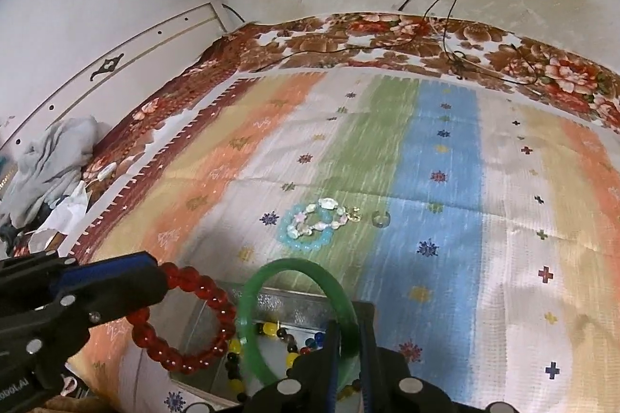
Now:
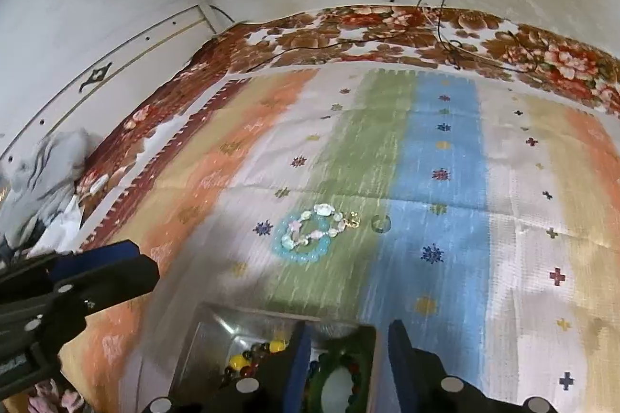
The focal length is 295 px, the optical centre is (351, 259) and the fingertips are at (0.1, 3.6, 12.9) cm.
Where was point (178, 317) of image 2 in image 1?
[184, 296]
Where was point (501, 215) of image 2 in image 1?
[494, 216]
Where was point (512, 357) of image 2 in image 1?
[500, 344]
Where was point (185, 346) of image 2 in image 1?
[189, 324]
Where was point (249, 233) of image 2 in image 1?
[256, 222]
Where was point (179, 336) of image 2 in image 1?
[184, 314]
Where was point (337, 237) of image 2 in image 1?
[340, 229]
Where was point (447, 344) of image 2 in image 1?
[439, 329]
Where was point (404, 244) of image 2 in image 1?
[402, 238]
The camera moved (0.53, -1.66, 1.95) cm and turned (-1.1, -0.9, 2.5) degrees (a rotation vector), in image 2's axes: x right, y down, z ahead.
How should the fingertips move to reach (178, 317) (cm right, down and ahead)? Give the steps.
Same point in image 1: (184, 296)
Lens distortion: too large to triangulate
Depth by eye ≈ 26.7 cm
Right of the camera ≈ -18.1 cm
Down from the camera ≈ 6.0 cm
Offset = (right, down, depth) - fingertips = (-18.1, 6.0, 26.7) - (0.1, 3.6, 12.9) = (-18.2, 2.4, 13.8) cm
Between the fingers? no
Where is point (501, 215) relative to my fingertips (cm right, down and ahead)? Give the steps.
Same point in image 1: (494, 216)
Lens distortion: too large to triangulate
Depth by eye ≈ 30.0 cm
Right of the camera ≈ 17.0 cm
Down from the camera ≈ -5.0 cm
Offset = (right, down, depth) - fingertips = (17.0, -5.0, 30.0) - (0.1, 3.6, 12.9) = (16.9, -8.6, 17.1) cm
Between the fingers? no
